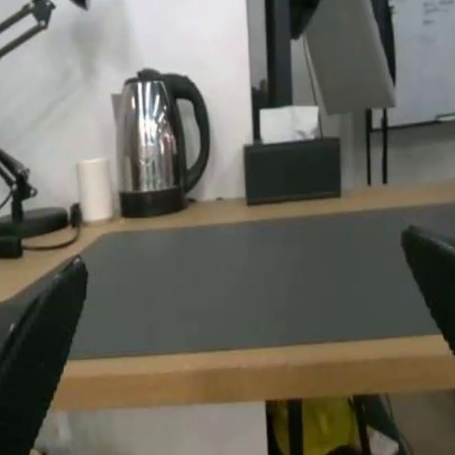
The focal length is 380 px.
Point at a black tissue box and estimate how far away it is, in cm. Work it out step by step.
Pixel: (297, 170)
Endpoints: (245, 174), (340, 167)
Apparent size = √((340 - 245)² + (174 - 167)²) = 95 px
True size ≈ 20.1 cm
Depth = focal length × true size / apparent size = 380 × 20.1 / 95 = 80.4 cm
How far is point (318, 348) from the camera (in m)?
0.27
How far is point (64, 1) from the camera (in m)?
0.91
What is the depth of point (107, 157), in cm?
96.1
